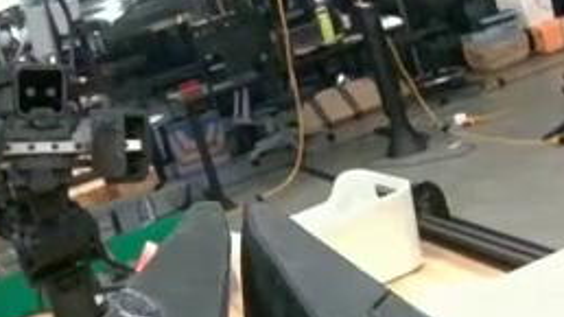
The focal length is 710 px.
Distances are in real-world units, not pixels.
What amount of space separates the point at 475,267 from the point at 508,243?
36 millimetres

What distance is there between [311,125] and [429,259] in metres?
4.155

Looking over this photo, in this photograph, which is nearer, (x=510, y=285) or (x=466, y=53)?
(x=510, y=285)

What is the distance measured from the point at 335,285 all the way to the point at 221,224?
0.071 feet

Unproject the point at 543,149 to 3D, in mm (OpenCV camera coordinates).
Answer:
(1372, -55, 4019)

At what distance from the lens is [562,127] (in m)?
4.113

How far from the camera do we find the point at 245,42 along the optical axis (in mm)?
4676

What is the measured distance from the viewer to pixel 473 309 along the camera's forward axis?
1.473 ft

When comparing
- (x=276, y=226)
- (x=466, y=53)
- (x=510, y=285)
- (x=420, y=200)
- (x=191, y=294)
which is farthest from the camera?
(x=466, y=53)

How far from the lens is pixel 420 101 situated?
16.399ft

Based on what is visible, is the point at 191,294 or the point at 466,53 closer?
the point at 191,294

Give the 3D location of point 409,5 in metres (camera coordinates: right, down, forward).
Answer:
(0.846, -1.043, 4.921)

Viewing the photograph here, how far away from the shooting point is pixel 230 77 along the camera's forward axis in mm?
4683

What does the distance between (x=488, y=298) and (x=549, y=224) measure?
107.37 inches

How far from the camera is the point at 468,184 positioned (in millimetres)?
3810

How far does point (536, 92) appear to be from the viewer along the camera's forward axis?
5068mm

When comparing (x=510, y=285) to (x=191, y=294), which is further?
(x=510, y=285)

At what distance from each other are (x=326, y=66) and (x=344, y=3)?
0.438m

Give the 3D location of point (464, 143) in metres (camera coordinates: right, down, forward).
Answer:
(1.093, -0.102, 4.540)

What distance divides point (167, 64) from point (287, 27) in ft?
2.756

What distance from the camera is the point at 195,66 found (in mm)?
4607

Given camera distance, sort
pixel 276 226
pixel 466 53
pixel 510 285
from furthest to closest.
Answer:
pixel 466 53
pixel 510 285
pixel 276 226

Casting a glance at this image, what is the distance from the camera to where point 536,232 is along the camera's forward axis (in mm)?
2973
